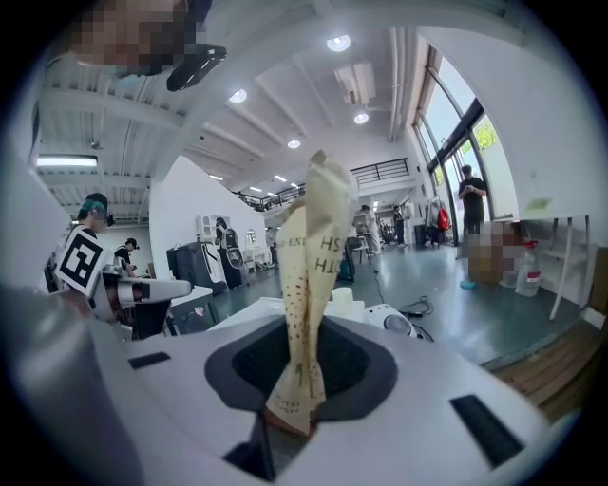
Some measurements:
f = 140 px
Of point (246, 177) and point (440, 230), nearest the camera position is point (440, 230).
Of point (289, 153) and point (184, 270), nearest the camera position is point (184, 270).
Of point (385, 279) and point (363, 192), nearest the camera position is point (385, 279).
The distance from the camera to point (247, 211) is five hundred six centimetres.
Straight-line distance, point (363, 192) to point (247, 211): four hundred eighty-seven centimetres.
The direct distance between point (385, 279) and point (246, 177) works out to nine hundred thirty-two centimetres.
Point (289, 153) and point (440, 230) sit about seven hundred sixty-three centimetres from each other.
